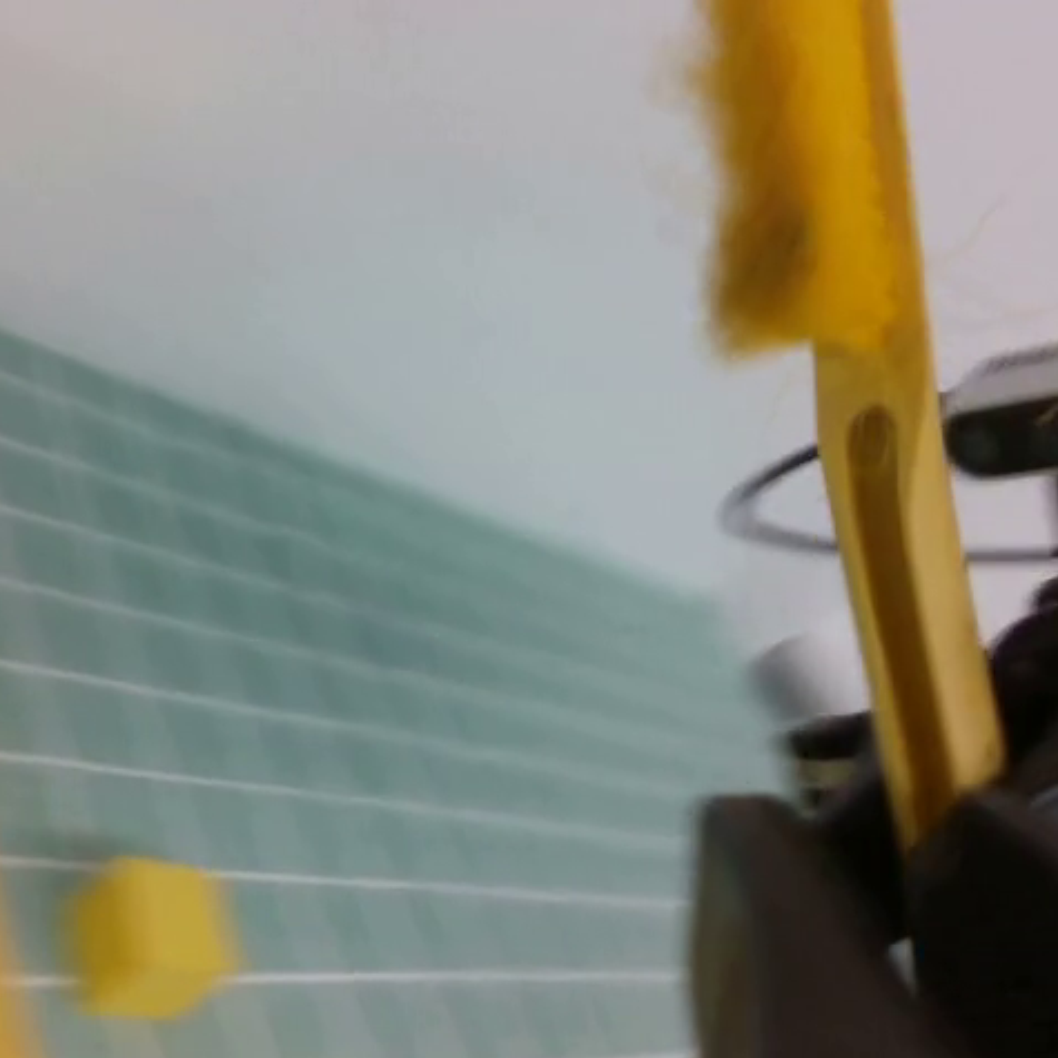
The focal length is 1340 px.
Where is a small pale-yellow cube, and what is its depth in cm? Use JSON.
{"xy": [148, 925], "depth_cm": 42.6}
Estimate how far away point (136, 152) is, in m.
0.600
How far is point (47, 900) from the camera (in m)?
0.446
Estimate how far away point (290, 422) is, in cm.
76.8
